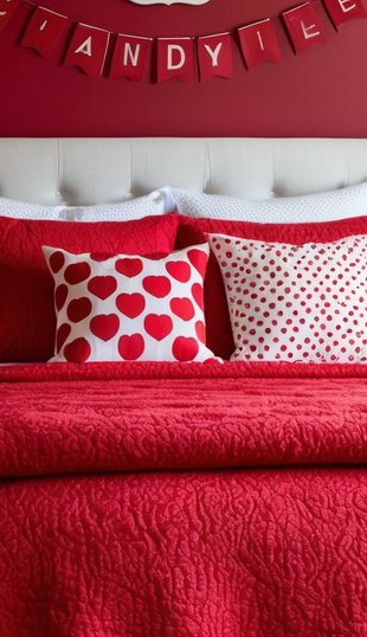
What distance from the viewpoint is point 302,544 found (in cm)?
197

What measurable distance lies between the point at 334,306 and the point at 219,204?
560 mm

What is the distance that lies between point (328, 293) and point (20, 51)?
127 cm

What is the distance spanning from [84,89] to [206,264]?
825mm

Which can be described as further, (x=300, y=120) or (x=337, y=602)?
(x=300, y=120)

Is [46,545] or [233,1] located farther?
[233,1]

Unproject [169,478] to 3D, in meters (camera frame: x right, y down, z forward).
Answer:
(-0.02, 0.24, 2.01)

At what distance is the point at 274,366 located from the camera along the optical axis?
9.10 feet

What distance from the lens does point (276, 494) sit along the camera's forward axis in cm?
201

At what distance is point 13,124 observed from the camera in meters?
3.94

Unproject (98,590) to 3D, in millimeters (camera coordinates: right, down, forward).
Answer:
(-123, 395, 1918)

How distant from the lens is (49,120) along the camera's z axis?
3.96 m

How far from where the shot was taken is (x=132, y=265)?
3195mm

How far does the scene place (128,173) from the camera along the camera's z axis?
12.7 feet

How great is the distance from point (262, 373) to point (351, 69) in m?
1.64

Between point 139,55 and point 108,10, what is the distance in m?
0.16

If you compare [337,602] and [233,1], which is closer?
[337,602]

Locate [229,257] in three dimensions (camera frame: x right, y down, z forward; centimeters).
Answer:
(12, -16, 343)

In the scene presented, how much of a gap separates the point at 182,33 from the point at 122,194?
0.54m

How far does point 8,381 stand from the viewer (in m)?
2.65

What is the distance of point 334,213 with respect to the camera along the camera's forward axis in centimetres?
375
